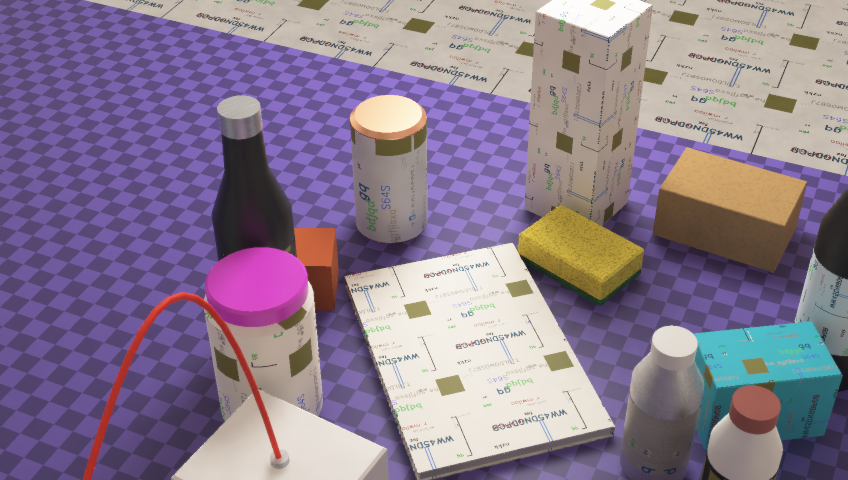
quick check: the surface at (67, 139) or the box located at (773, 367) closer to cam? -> the box located at (773, 367)
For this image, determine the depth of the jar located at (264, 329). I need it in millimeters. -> 823 mm
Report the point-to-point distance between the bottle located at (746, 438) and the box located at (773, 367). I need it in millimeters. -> 123 mm
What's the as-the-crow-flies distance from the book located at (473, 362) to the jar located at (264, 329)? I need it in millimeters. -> 196 mm
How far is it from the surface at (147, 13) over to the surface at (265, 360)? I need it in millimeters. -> 2195 mm
